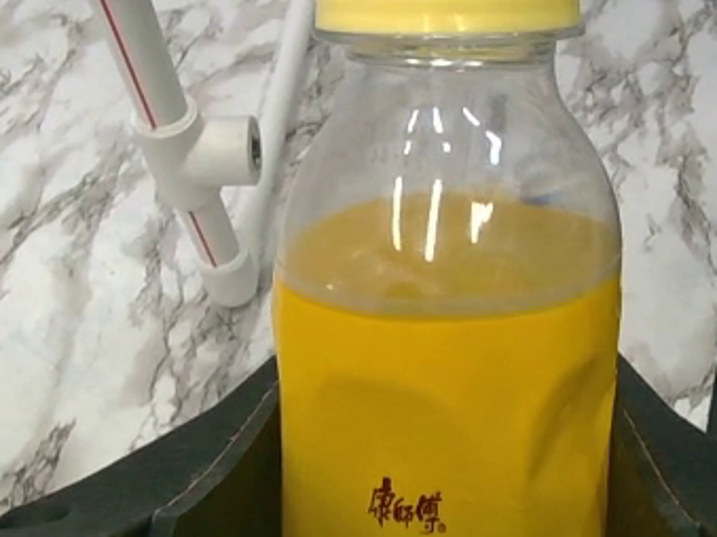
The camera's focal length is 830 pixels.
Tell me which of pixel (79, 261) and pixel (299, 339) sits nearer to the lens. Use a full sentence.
When pixel (79, 261) and pixel (299, 339) are compared by distance to the camera, the closer is pixel (299, 339).
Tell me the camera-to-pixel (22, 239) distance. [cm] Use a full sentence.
Pixel (22, 239) lies at roughly 63.8 cm from the camera.
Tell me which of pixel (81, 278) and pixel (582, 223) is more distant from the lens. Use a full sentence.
Of pixel (81, 278) and pixel (582, 223), the more remote from the camera is pixel (81, 278).
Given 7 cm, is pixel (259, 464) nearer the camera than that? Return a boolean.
false
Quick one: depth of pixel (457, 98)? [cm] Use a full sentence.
Pixel (457, 98) is at a depth of 8.9 cm.
